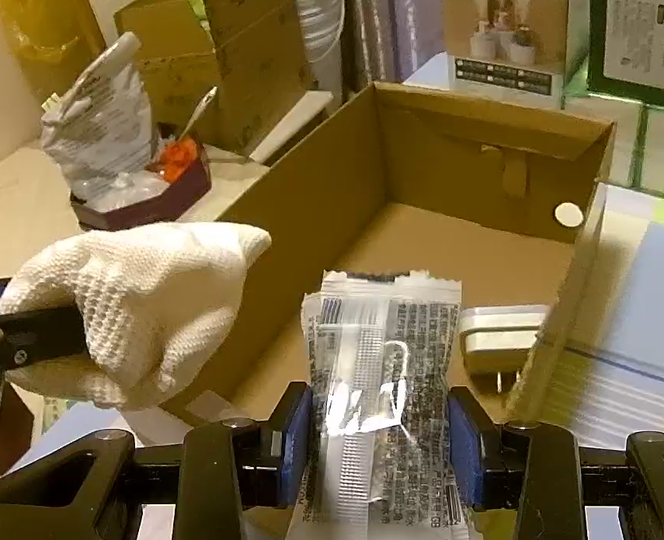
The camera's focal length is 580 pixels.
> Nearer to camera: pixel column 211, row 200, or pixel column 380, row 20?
Pixel column 211, row 200
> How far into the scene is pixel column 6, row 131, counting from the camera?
1488 mm
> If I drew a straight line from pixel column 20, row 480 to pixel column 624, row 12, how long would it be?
520 mm
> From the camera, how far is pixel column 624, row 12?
418 mm
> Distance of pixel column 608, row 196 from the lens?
522 mm
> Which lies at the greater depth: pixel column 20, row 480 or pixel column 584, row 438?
Pixel column 584, row 438
